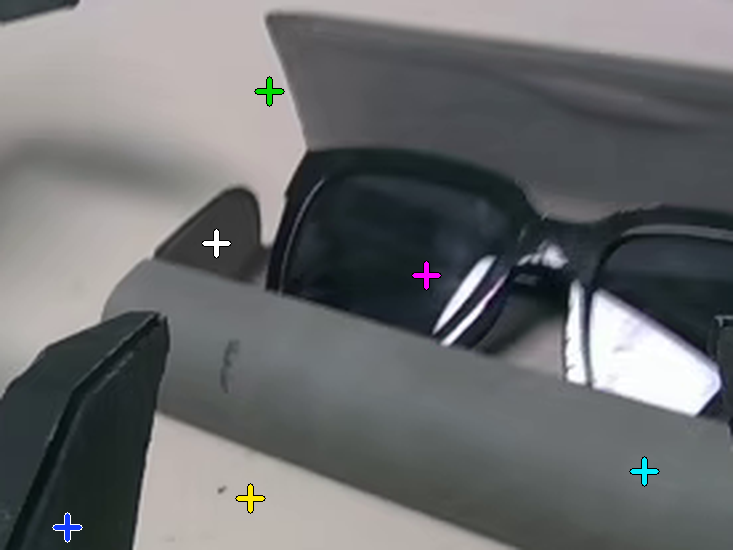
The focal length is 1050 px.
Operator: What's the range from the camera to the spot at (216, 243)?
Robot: 9.4 in.
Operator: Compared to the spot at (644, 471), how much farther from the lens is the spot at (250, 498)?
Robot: 1.5 in.
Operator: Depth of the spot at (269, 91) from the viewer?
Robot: 12.6 in.
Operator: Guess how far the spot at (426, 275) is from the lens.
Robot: 8.8 in.
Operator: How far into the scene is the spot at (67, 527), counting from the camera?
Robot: 3.7 in.
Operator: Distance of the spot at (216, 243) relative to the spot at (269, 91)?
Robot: 3.8 in.
